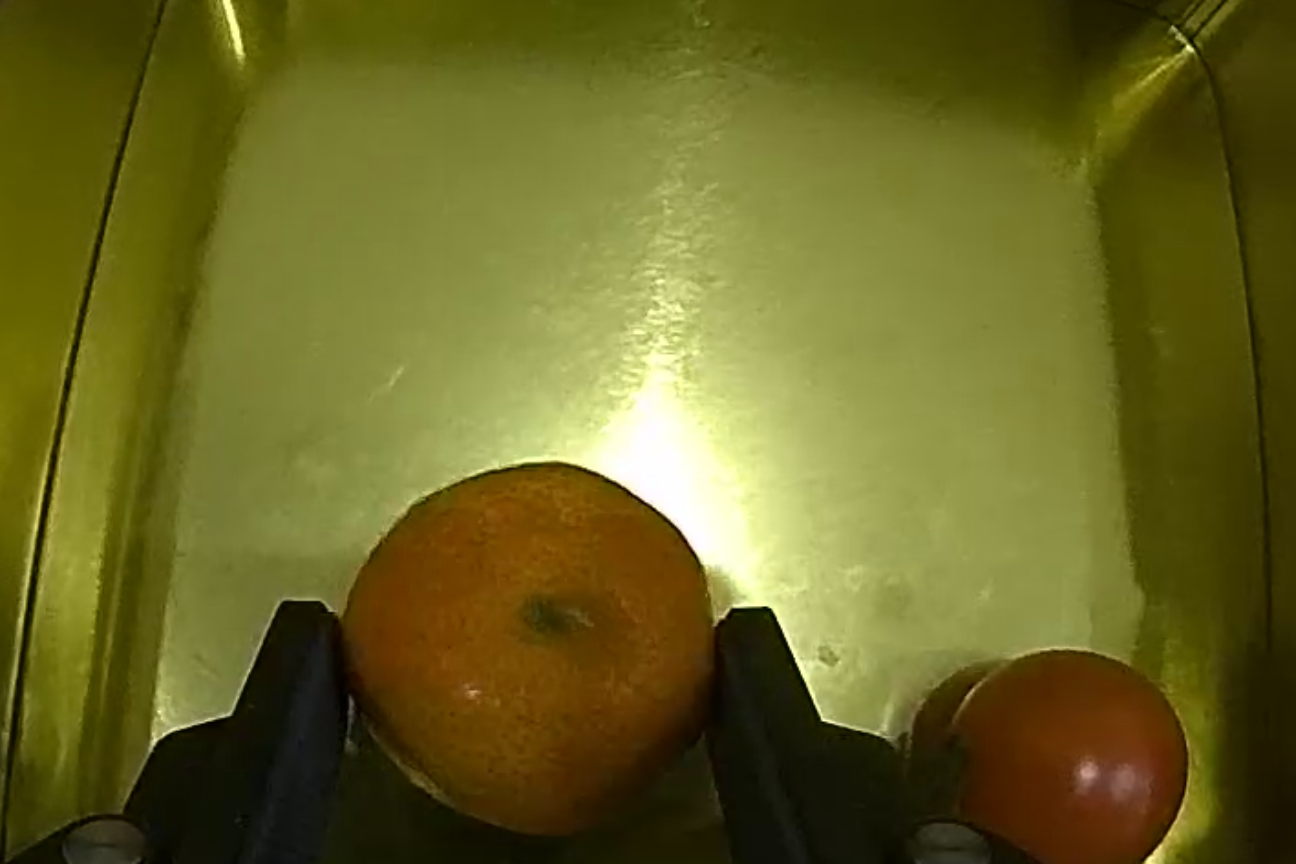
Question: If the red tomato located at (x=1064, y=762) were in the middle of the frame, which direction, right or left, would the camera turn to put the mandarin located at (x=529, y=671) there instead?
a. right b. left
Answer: b. left

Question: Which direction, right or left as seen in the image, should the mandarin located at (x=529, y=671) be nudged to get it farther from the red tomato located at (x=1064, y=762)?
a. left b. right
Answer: a. left

